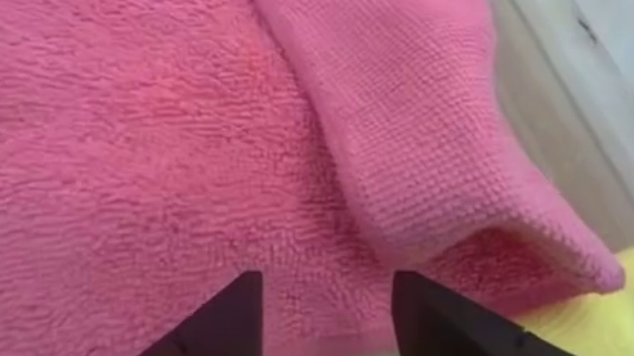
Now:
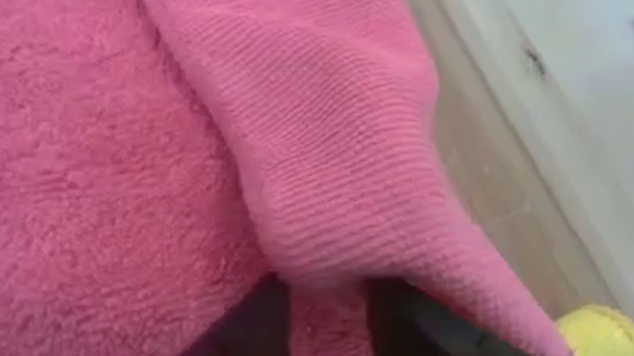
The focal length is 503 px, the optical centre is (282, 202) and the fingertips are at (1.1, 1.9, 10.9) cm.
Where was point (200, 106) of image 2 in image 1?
[285, 54]
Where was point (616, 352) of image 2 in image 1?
out of view
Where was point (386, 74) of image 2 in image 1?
[448, 26]
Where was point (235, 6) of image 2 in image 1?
out of view
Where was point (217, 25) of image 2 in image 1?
out of view
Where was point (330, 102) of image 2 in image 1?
[399, 53]
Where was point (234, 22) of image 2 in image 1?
out of view
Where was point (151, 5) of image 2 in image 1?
out of view
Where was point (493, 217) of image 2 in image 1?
[549, 165]
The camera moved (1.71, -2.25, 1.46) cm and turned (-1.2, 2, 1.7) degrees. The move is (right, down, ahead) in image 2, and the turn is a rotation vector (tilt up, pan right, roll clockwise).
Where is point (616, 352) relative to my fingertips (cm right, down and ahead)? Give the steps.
Same point in image 1: out of view, so can't triangulate
Estimated depth ~ 13.2 cm
Right of the camera = (x - centre x) * depth / focal length = (616 - 282) * 13.2 / 503 = 8.8 cm
Down from the camera = (y - centre y) * depth / focal length = (352 - 202) * 13.2 / 503 = 3.9 cm
From the fingertips = (right, down, depth) - fingertips = (8.8, 3.9, 13.2) - (1.1, 1.9, 10.9) = (7.7, 2.0, 2.3) cm
Would the fingertips close on that exact spot? no
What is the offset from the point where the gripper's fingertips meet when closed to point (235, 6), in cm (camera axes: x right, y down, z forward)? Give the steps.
Same point in image 1: out of view, so can't triangulate
Estimated depth ~ 12.0 cm
Right of the camera = (x - centre x) * depth / focal length = (235 - 282) * 12.0 / 503 = -1.1 cm
Down from the camera = (y - centre y) * depth / focal length = (6 - 202) * 12.0 / 503 = -4.7 cm
From the fingertips = (right, down, depth) - fingertips = (-1.1, -4.7, 12.0) - (1.1, 1.9, 10.9) = (-2.2, -6.6, 1.1) cm
Would the fingertips close on that exact spot? no
